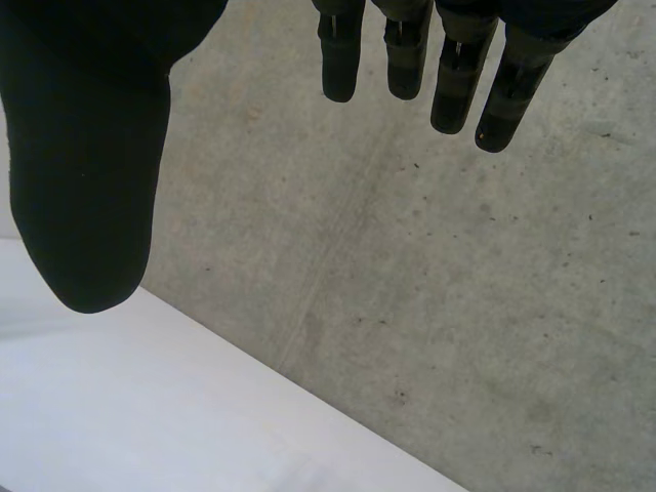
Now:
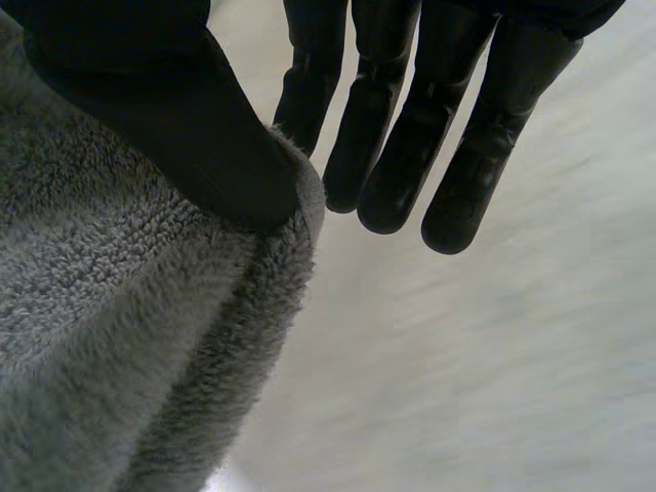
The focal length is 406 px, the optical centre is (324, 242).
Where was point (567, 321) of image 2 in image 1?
[500, 230]
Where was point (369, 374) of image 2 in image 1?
[365, 290]
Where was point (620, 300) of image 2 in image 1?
[533, 211]
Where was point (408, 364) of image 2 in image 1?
[393, 278]
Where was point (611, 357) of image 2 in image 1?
[529, 250]
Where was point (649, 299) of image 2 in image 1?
[551, 208]
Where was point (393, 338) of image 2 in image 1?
[379, 261]
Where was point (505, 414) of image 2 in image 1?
[464, 300]
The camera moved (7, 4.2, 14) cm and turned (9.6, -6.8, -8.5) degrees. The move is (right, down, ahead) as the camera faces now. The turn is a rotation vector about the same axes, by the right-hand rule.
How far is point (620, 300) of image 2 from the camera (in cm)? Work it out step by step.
In image 1: (533, 211)
Lens distortion: small
With the camera's turn undone = (533, 211) rotated by (-9.6, 6.8, 8.5) degrees = (597, 317)
Parallax in x = 597 − 620 = -23 px
Pixels from centre = 597 − 324 = 273 px
Depth = (focal length × move right − pixels from centre × move ahead) / parallax = (406 × 7 − 273 × 14) / (-23) = (2842 − 3822) / (-23) = -980 / (-23) = 42.6 cm
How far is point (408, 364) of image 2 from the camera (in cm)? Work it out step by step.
In image 1: (393, 278)
Lens distortion: small
With the camera's turn undone = (393, 278) rotated by (-9.6, 6.8, 8.5) degrees = (435, 364)
Parallax in x = 435 − 408 = 27 px
Pixels from centre = 435 − 324 = 111 px
Depth = (focal length × move right − pixels from centre × move ahead) / parallax = (406 × 7 − 111 × 14) / 27 = (2842 − 1554) / 27 = 1288 / 27 = 47.7 cm
